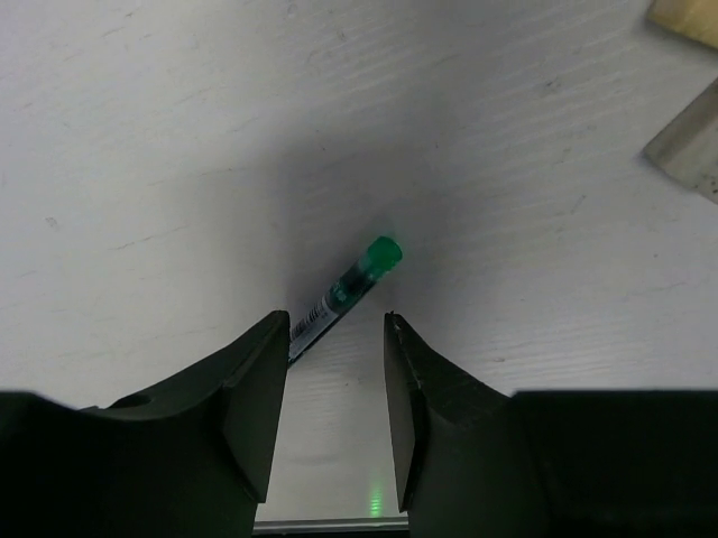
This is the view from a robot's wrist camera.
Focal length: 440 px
[request] Which is further into the scene, the green-tipped pen @ column 359, row 277 or point column 407, row 73? Answer in a sentence.
[reply] Between the green-tipped pen @ column 359, row 277 and point column 407, row 73, the object deeper in the scene is the green-tipped pen @ column 359, row 277.
[request] Out of point column 129, row 308 and point column 479, row 404, which one is the farther away? Answer in a sentence.
[reply] From the camera's viewpoint, the farther of point column 129, row 308 and point column 479, row 404 is point column 129, row 308.
[request] how far the green-tipped pen @ column 359, row 277 from point column 436, row 71
Answer in a sentence.
[reply] The distance of the green-tipped pen @ column 359, row 277 from point column 436, row 71 is about 6.1 cm.
[request] please estimate depth for point column 265, row 130
Answer in a sentence.
[reply] Looking through the camera, point column 265, row 130 is about 11.5 cm away.
[request] Let me know the depth of point column 430, row 42. Tell me briefly.
[reply] Point column 430, row 42 sits 9.7 cm from the camera.
[request] Range to point column 436, row 71? Answer in a sentence.
[reply] From the lens, point column 436, row 71 is about 10.0 cm away.
[request] the depth at point column 624, row 200? Answer in a sentence.
[reply] Point column 624, row 200 has a depth from the camera of 11.5 cm.
